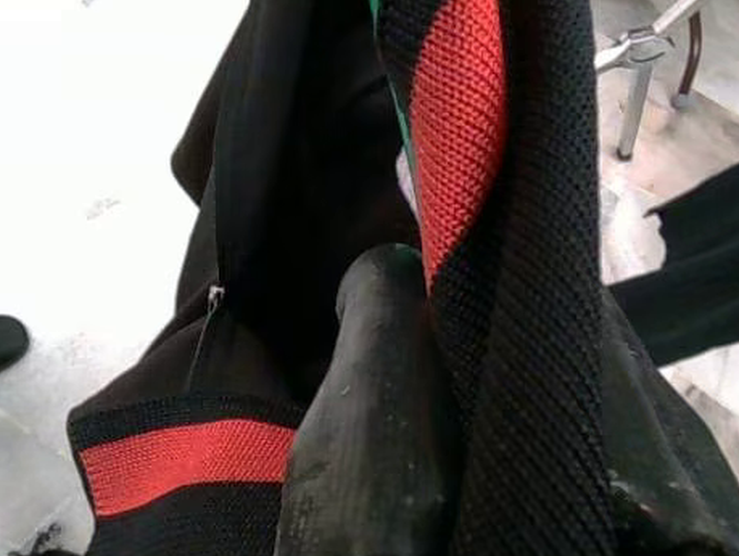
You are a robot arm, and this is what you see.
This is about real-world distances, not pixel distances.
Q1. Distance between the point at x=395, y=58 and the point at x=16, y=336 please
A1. about 81.0 cm

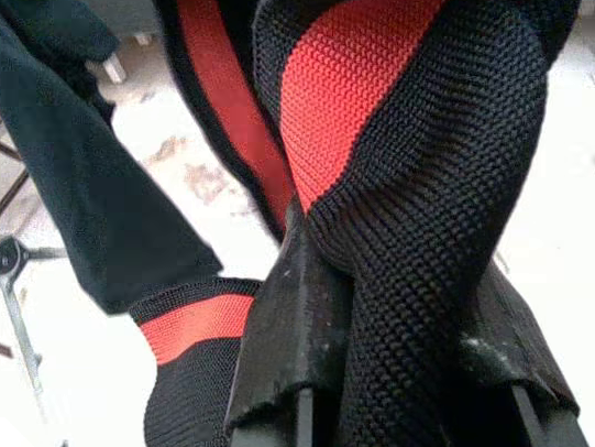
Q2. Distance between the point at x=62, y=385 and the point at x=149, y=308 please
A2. about 93.2 cm

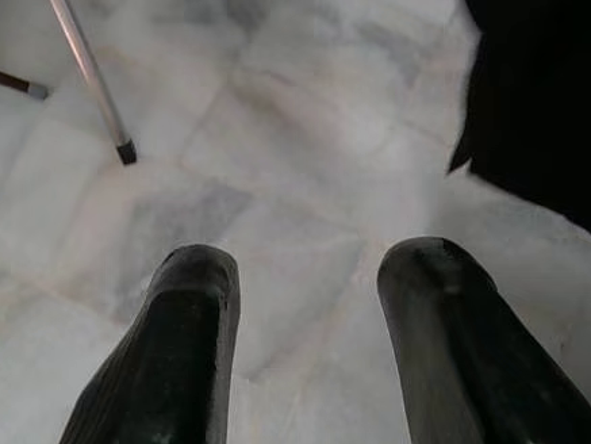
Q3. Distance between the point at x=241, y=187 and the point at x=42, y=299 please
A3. about 32.7 cm

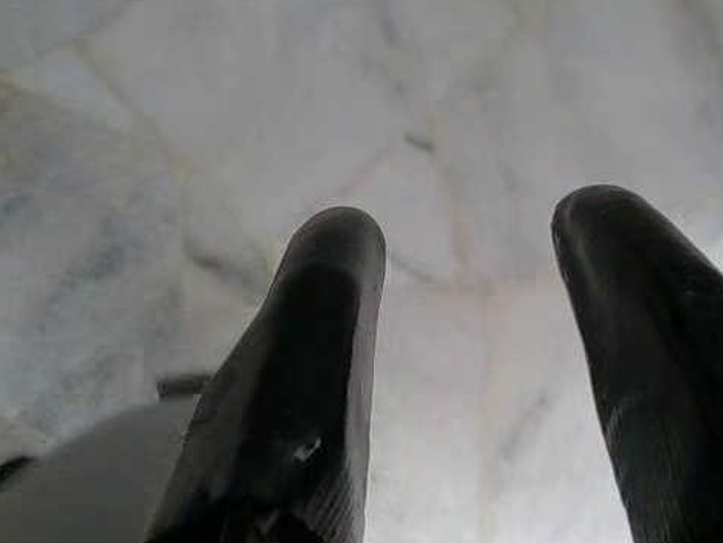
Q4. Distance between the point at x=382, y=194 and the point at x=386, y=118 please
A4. about 8.0 cm

